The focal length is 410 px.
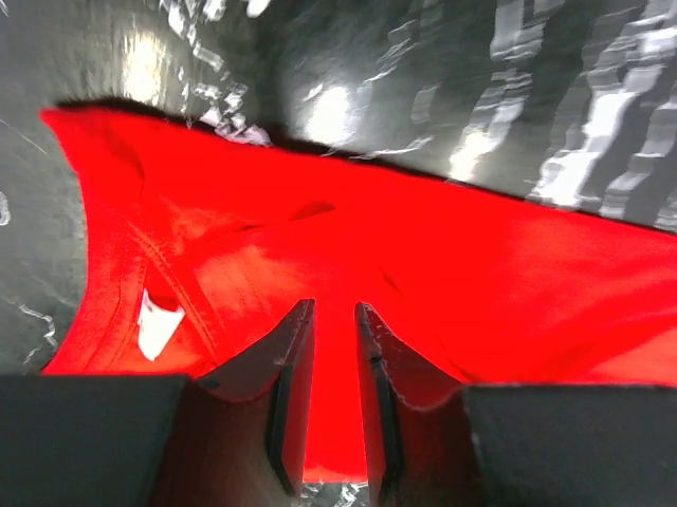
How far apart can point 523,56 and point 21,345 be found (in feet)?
0.869

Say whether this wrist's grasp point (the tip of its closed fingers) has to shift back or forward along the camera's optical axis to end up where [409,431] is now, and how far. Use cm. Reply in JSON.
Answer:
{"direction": "back", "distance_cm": 10.0}

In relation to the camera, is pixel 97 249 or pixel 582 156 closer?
pixel 97 249

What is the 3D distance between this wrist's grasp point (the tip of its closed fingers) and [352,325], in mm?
69

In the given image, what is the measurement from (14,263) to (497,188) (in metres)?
0.223

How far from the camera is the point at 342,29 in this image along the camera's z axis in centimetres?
15.2

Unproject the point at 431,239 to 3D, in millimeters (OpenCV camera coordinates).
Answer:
(45, -9, 206)

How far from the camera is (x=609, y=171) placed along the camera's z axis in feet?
0.694

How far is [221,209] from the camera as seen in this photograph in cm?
17.2

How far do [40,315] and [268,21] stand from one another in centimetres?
16.6

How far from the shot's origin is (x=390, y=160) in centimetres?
18.4

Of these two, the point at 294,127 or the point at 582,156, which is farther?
the point at 582,156

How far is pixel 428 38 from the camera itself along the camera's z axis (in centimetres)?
16.0

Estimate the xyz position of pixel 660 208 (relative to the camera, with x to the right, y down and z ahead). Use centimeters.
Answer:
(18.3, -2.8, 23.3)

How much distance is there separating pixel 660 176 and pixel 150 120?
0.829ft

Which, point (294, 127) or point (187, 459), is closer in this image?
point (187, 459)

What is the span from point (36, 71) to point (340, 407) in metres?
0.208

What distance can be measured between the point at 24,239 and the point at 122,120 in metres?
0.072

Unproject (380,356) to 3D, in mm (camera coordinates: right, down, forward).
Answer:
(9, 22, 92)

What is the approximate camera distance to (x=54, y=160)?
156 millimetres

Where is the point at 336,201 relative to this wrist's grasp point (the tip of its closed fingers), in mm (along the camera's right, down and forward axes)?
(1, -44, 32)

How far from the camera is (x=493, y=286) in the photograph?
9.23 inches

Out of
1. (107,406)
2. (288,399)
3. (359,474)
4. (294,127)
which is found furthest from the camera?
(359,474)

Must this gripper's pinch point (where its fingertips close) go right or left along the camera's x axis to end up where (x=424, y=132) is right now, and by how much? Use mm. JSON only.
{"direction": "right", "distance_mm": 39}

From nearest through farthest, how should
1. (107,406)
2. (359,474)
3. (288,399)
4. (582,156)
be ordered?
(107,406)
(288,399)
(582,156)
(359,474)

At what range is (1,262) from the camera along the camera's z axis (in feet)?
0.569

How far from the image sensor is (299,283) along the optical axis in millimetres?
196
